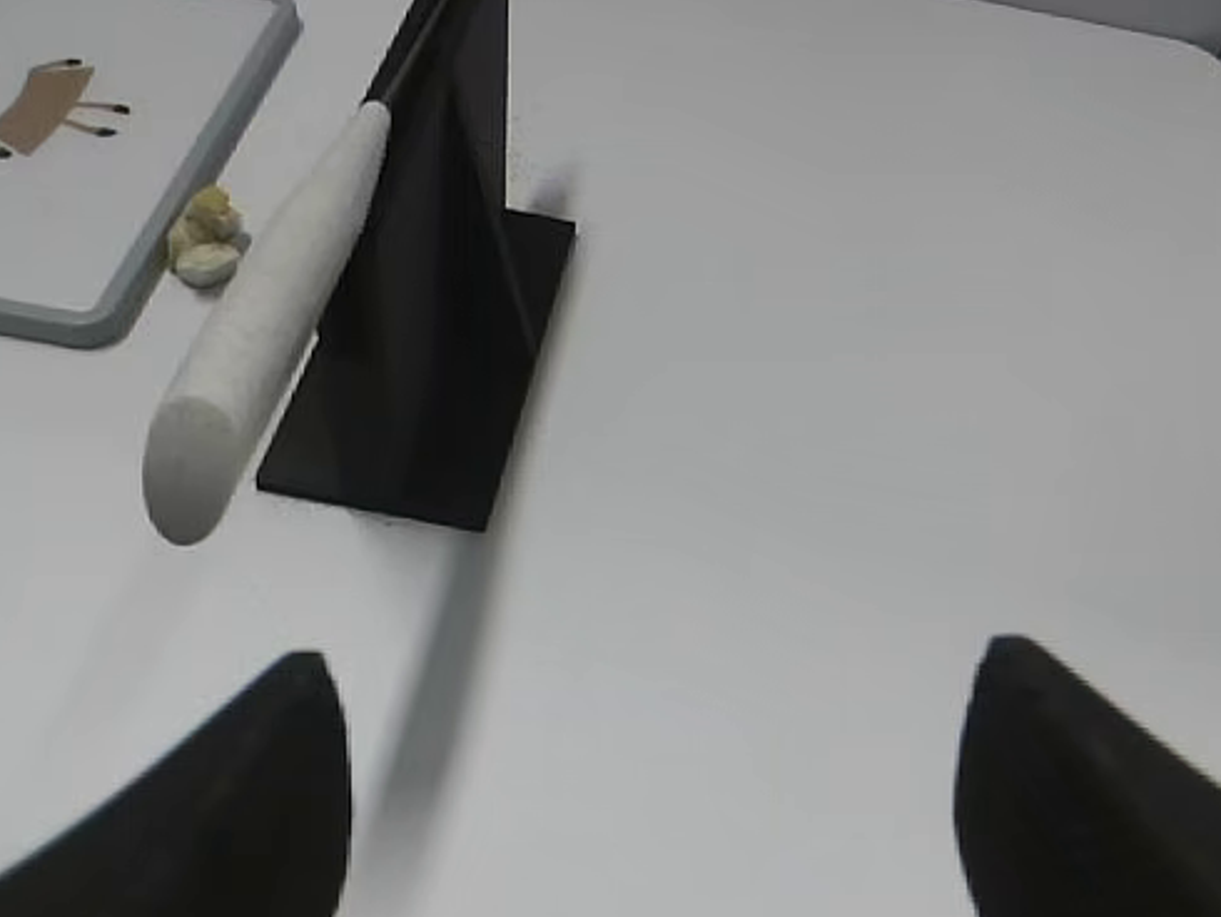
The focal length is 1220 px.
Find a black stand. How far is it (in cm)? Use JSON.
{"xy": [402, 422], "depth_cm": 38.8}
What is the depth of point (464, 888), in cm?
33.6
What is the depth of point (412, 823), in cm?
34.6
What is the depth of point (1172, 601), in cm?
42.1
